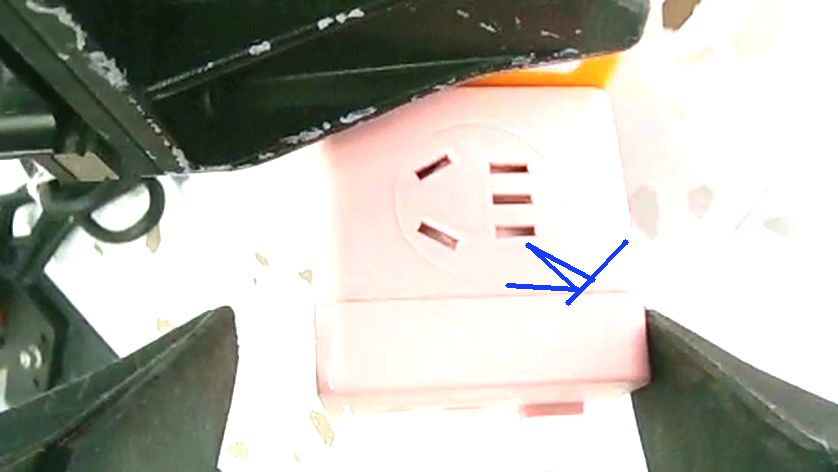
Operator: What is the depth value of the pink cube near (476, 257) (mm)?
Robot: Approximately 131 mm
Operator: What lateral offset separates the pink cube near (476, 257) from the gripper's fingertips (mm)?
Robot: Right 9 mm
